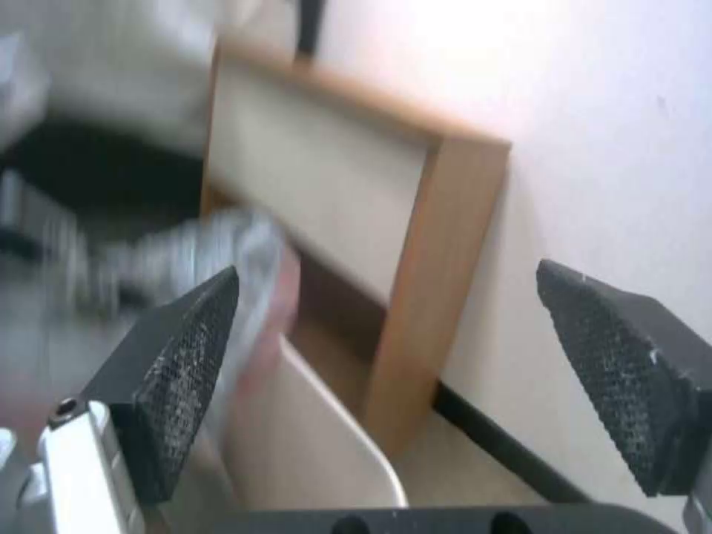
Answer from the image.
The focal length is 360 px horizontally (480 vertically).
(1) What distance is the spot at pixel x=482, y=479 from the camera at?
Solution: 667 millimeters
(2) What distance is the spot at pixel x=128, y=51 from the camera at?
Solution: 496 millimeters
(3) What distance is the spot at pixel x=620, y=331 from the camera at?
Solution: 88 millimeters
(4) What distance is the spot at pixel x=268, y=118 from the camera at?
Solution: 505 millimeters
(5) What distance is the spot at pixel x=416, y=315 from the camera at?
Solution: 490 millimeters
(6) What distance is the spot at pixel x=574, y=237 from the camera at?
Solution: 596 millimeters
